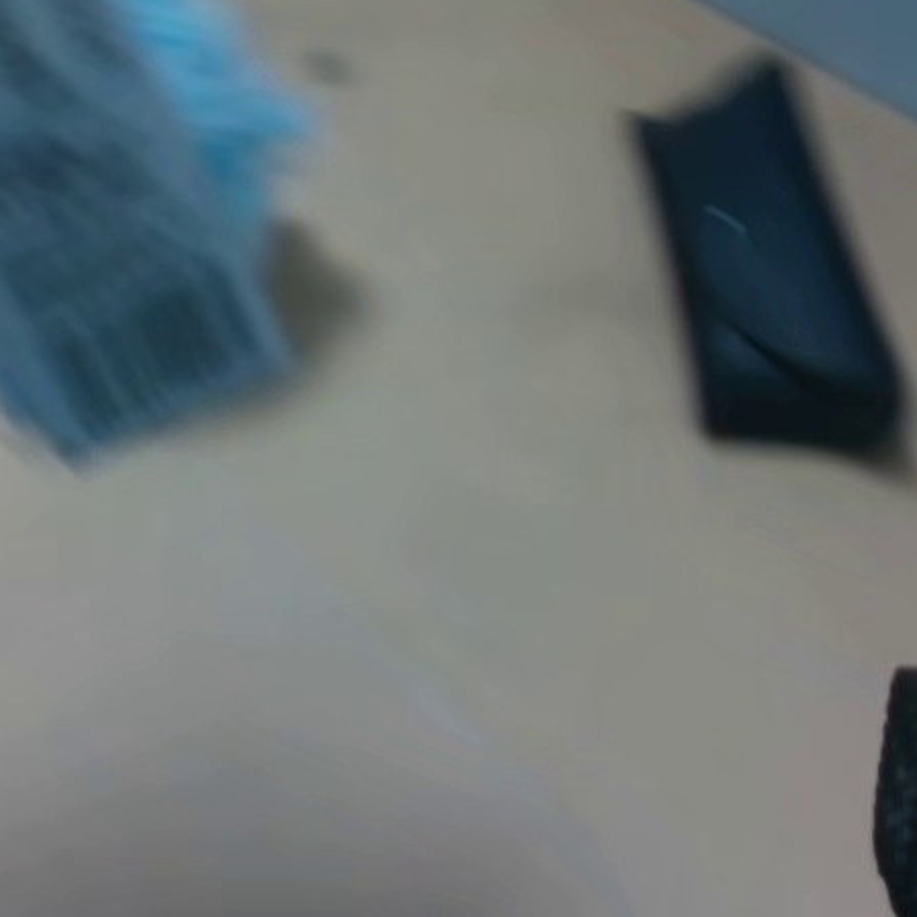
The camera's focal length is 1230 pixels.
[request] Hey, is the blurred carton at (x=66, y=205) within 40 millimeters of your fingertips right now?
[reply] no
